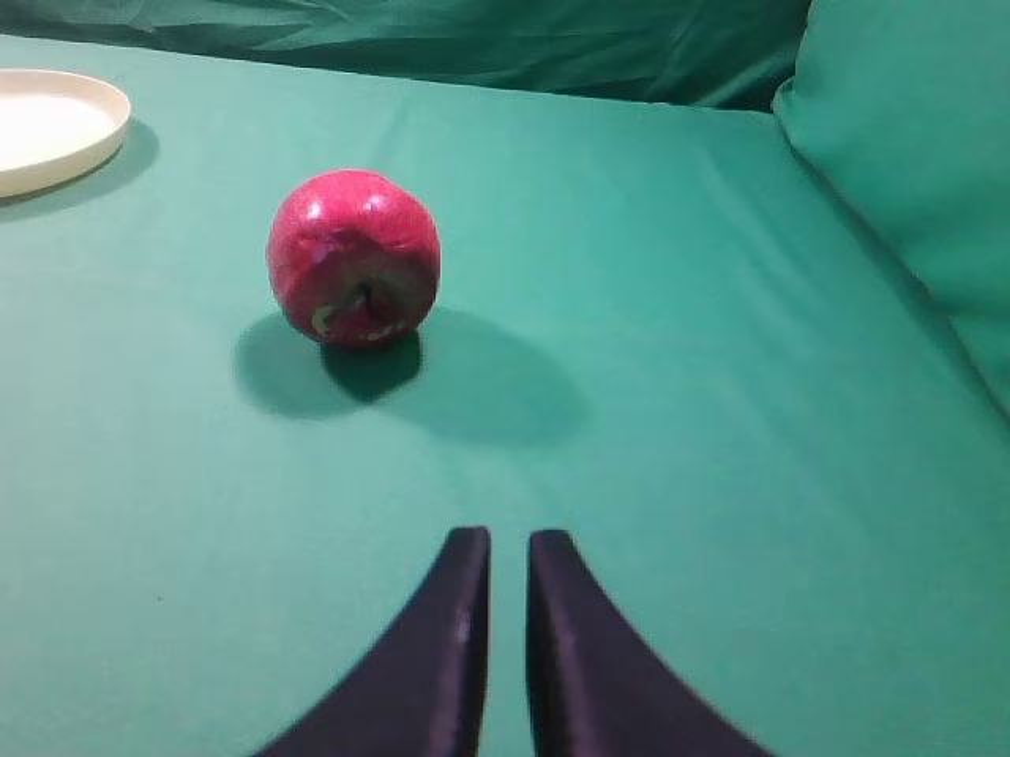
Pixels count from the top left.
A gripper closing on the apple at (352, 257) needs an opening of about 7 cm.
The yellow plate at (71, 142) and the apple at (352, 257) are 31 cm apart.
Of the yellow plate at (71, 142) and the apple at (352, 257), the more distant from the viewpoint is the yellow plate.
